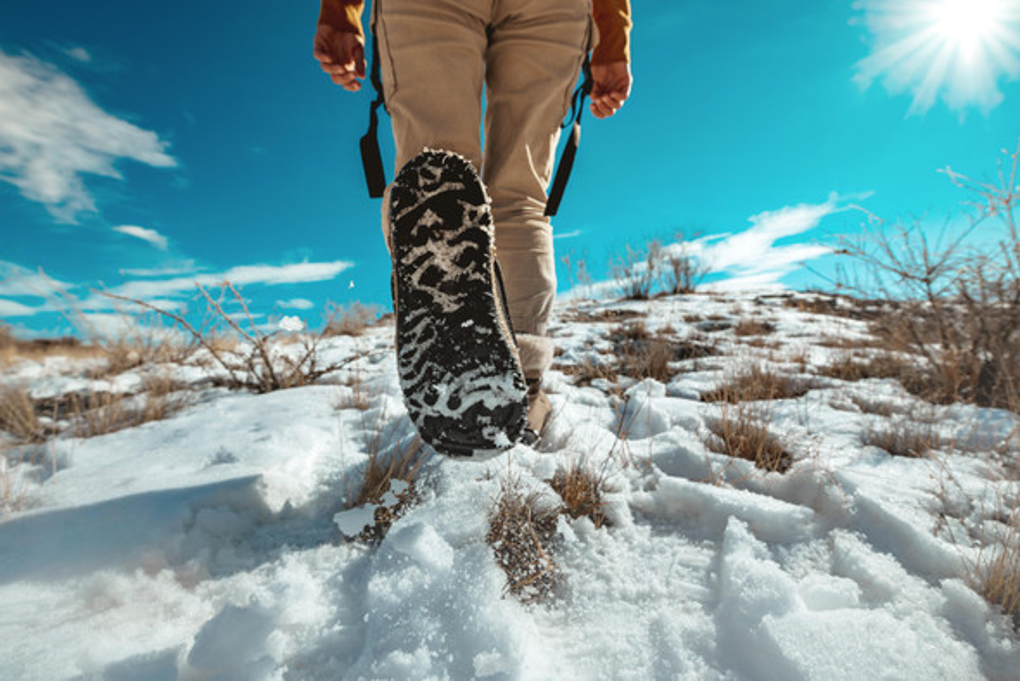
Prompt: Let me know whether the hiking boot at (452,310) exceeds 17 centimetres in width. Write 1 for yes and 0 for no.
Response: 0

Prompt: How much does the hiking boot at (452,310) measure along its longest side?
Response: Maybe 29.0 centimetres.

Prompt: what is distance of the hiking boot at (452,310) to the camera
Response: I'd estimate 51.0 centimetres.

